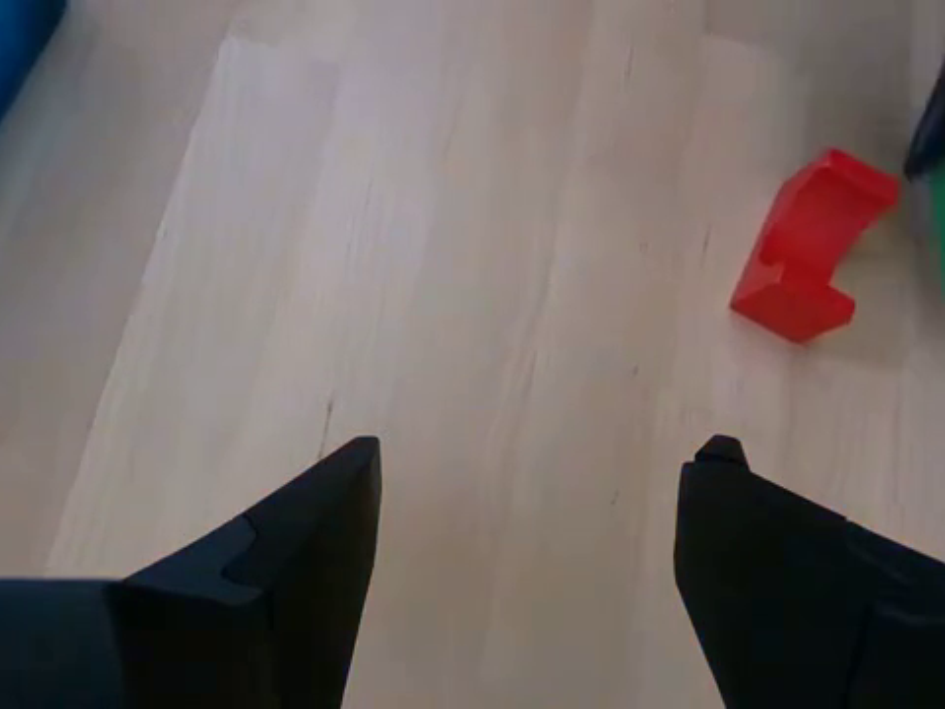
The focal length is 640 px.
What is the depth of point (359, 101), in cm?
24.3
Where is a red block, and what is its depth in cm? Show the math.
Position in the image: (837, 195)
Edges: (780, 333), (856, 160)
Apparent size = √((856 − 780)² + (333 − 160)²) = 189 px
Actual size ≈ 6.6 cm
Distance = focal length × actual size / apparent size = 640 × 6.6 / 189 = 22.3 cm
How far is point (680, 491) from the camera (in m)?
0.094
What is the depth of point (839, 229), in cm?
23.5
